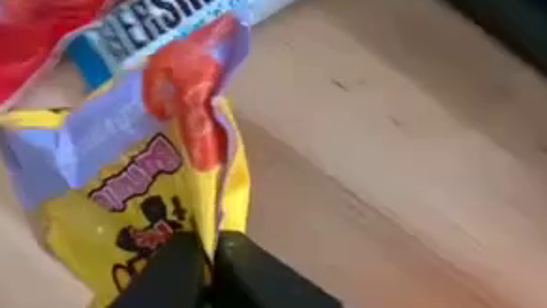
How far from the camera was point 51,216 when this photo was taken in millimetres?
113

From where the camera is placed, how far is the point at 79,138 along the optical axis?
0.362 ft

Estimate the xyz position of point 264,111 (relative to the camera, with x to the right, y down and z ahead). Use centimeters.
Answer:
(-0.4, -1.4, 20.3)

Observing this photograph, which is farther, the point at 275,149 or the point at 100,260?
the point at 275,149

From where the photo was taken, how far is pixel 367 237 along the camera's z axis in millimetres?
213

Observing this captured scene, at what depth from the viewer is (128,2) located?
18.4 cm

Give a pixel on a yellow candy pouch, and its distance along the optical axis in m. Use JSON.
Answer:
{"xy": [138, 198], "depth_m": 0.109}

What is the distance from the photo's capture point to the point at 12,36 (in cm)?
18.1

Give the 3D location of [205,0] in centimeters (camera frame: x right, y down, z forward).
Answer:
(-2.1, -4.6, 18.2)

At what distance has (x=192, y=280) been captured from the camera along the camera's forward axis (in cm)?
8.4

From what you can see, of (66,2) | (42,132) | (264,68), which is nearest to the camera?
(42,132)

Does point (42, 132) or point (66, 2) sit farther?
point (66, 2)

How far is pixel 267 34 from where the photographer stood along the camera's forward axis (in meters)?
0.200

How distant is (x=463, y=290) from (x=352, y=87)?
0.078 meters

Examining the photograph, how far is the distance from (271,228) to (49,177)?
10.7 centimetres

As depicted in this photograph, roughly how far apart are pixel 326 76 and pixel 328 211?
4.5 centimetres

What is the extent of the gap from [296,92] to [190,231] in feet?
0.353

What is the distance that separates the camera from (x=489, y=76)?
0.211 meters
